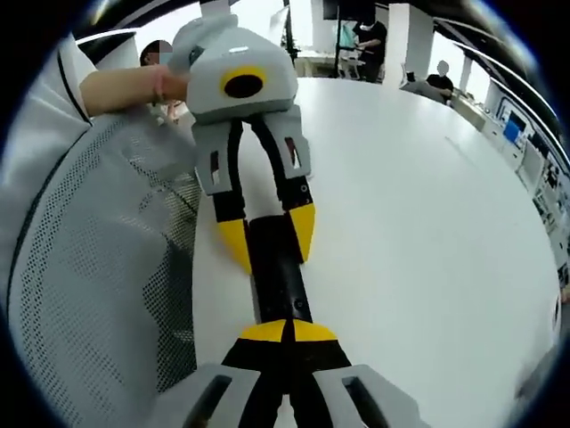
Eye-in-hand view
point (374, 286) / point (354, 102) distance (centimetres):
44.8
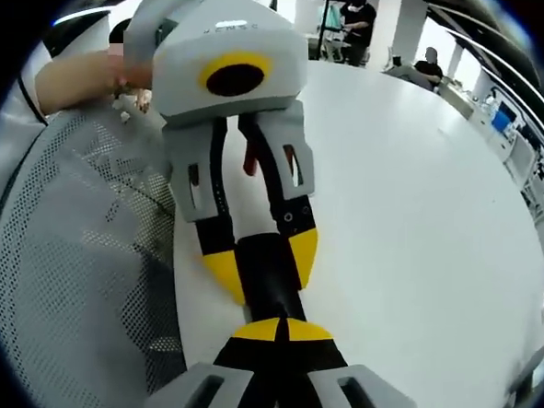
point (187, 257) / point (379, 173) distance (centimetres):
23.5
